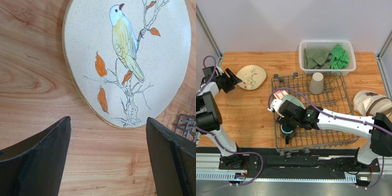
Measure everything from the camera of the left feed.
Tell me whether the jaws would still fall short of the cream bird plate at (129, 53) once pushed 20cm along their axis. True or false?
false
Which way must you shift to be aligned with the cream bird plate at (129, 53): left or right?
right
